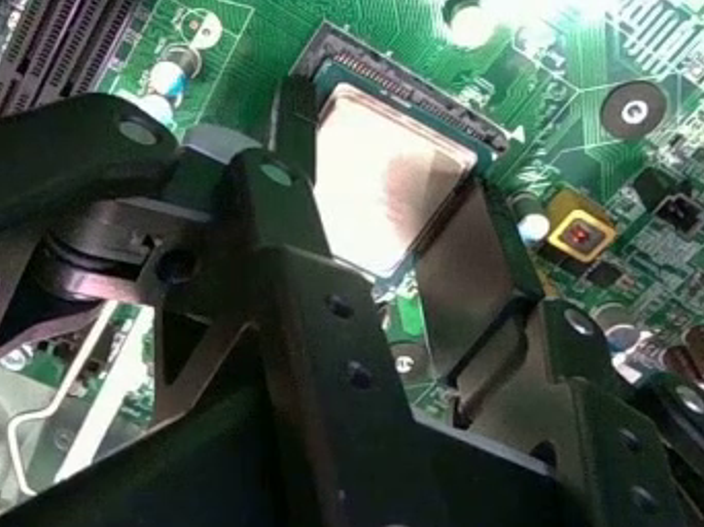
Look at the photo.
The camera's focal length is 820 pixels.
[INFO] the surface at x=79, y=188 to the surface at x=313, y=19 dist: 2.6 inches
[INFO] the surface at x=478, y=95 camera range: 6.0 inches
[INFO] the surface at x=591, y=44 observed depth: 5.8 inches
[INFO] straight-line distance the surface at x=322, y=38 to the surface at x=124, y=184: 2.3 inches
